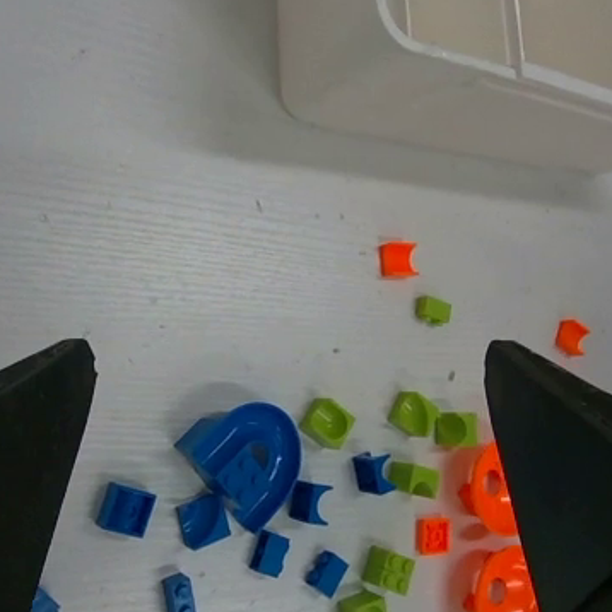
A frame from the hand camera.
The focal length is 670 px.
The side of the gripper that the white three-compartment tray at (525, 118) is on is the right.
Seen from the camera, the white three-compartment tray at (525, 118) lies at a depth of 30.1 cm.
